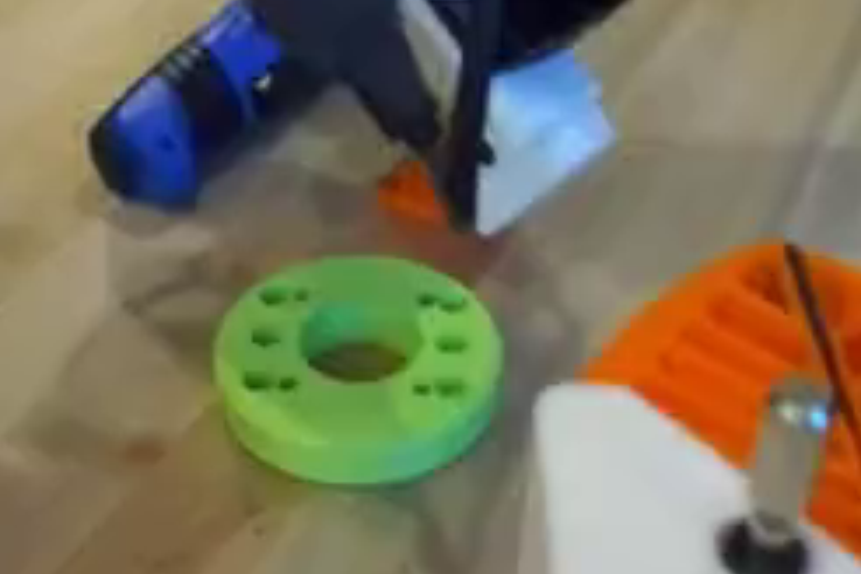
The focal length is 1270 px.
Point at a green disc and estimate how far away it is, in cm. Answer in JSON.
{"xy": [362, 351], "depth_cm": 41.3}
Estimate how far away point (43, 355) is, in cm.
40.9
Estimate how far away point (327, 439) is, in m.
0.362
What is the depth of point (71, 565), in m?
0.346
